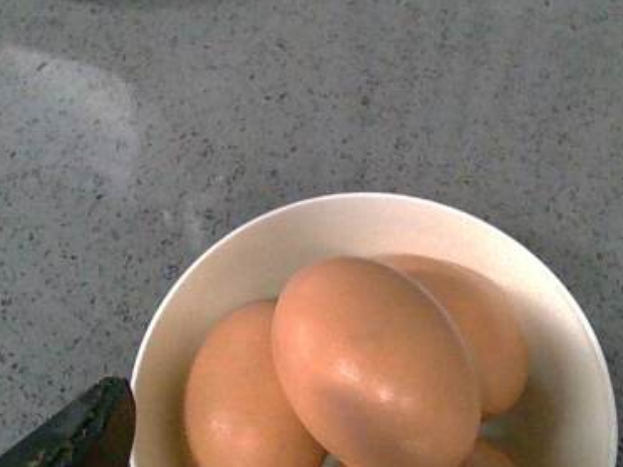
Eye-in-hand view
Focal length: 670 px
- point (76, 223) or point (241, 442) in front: Point (241, 442).
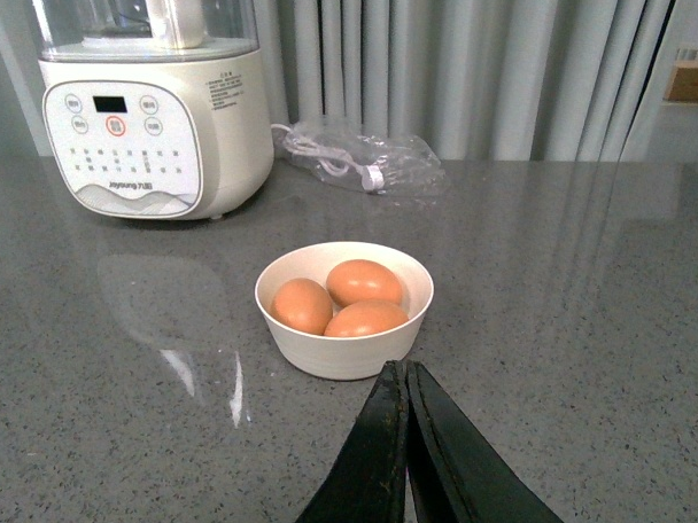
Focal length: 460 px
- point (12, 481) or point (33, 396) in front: Point (12, 481).
